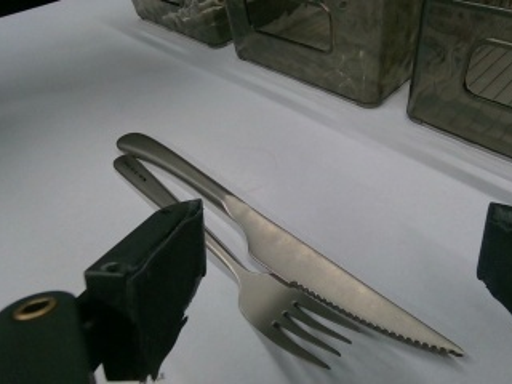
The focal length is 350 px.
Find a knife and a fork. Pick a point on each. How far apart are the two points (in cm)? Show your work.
Knife: at (285, 255), depth ≈ 16.4 cm
Fork: at (272, 303), depth ≈ 14.7 cm
Offset across the image ≈ 1.8 cm
Depth offset = 16.4 - 14.7 = 1.7 cm
Total distance = √(offset across the image² + depth offset²) = √(1.8² + 1.7²) = 2.5 cm
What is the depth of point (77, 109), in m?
0.275
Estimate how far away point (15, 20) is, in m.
0.431
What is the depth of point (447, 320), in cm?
13.7
